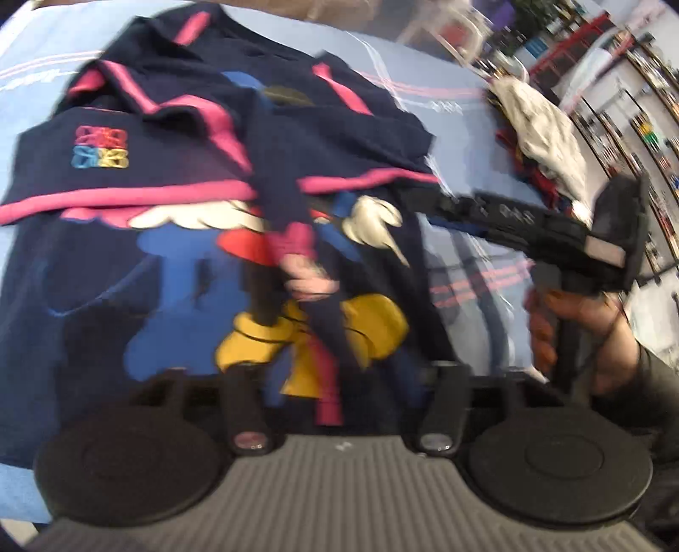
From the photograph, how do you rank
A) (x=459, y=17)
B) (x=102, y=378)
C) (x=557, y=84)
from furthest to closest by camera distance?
(x=557, y=84) → (x=459, y=17) → (x=102, y=378)

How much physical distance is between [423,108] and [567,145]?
0.289 metres

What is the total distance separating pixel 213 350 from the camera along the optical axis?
177 millimetres

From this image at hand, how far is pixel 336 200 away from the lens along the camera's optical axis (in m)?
0.281

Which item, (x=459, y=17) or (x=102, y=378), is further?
(x=459, y=17)

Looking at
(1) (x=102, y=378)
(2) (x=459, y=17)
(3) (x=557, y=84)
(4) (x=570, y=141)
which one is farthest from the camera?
(3) (x=557, y=84)

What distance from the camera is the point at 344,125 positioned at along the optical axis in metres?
0.309

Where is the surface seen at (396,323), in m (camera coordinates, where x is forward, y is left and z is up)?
(0.242, -0.041, -0.039)

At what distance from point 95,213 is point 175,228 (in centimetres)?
6.4

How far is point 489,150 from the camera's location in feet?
1.581

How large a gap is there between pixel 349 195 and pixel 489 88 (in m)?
0.514

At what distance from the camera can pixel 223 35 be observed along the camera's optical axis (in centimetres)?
29.6

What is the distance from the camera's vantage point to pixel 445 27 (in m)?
0.889

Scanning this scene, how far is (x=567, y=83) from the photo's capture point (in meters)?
2.318

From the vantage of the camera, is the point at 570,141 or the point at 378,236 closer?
the point at 378,236

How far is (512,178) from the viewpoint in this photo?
1.581 feet

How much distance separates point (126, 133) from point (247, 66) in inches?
6.98

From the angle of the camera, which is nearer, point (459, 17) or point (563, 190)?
point (563, 190)

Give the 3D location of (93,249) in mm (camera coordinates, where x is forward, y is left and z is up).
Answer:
(158, 163, 16)

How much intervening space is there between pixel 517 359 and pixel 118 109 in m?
0.499

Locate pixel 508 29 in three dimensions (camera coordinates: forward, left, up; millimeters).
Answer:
(882, -693, 1022)

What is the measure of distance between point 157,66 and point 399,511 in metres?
0.371

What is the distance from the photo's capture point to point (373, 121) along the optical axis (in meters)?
0.336
